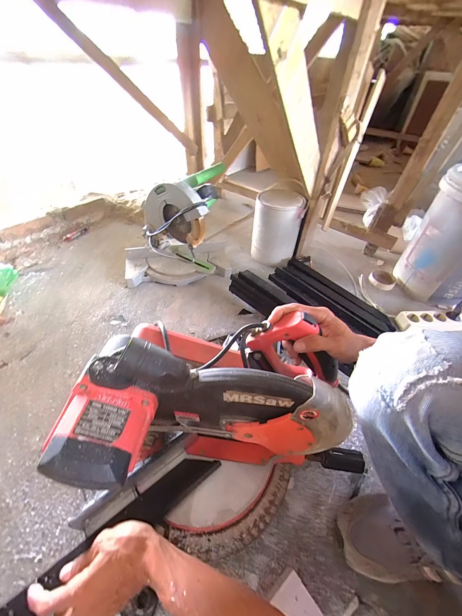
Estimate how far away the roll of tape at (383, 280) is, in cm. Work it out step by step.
Endpoints: (369, 273), (394, 286)
Real size ~ 10.6 cm
Size in pixels = sqrt((394 - 369)**2 + (286 - 273)**2) = 28 px
Focal length ~ 240 px
Distance = focal length * real size / size in pixels = 240 * 10.6 / 28 = 90.9 cm
